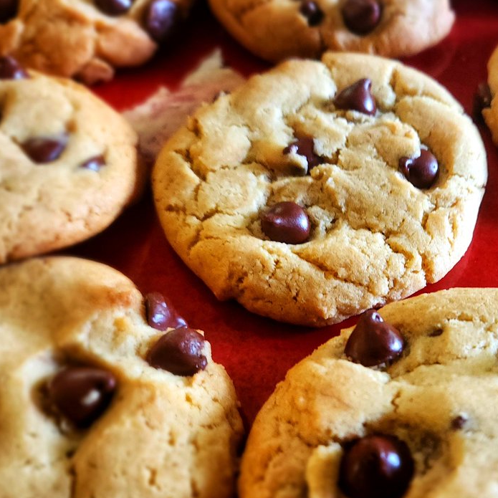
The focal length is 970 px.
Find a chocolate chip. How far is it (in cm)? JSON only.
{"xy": [377, 470], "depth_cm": 13.9}
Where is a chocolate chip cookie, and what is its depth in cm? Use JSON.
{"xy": [322, 188], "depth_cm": 18.2}
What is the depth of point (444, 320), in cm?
16.1
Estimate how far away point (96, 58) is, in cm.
21.2
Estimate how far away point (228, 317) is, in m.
0.179
